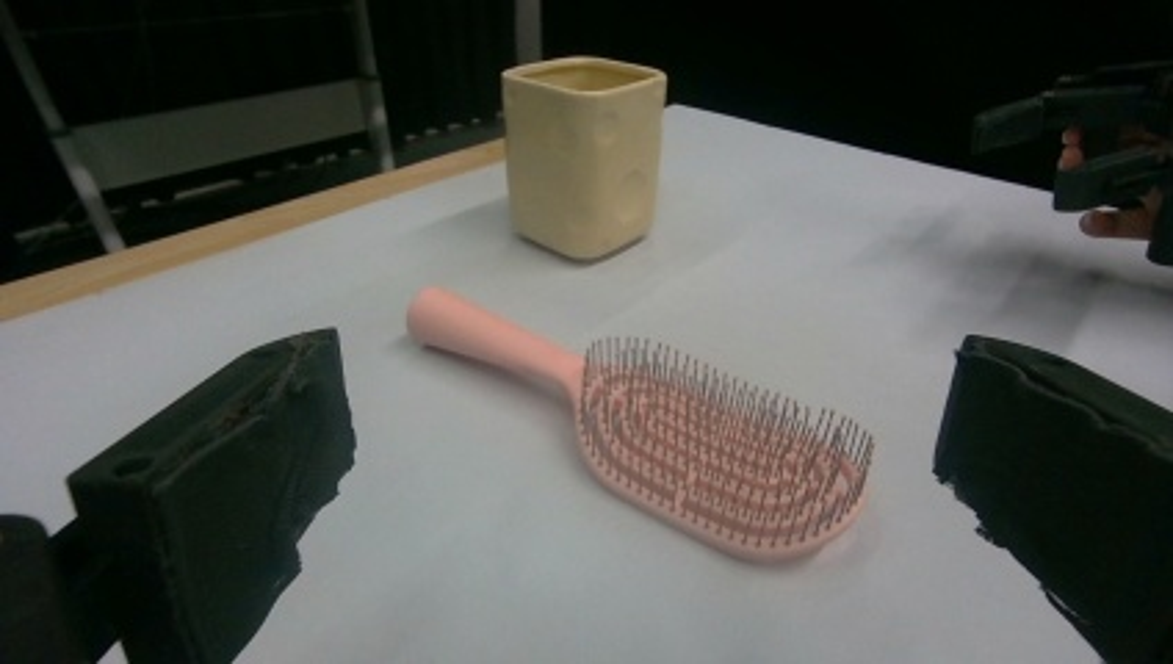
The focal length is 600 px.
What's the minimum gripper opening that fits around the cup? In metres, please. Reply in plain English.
About 0.098 m, judging by the image.

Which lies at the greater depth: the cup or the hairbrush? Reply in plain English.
The cup.

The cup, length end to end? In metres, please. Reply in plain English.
around 0.142 m

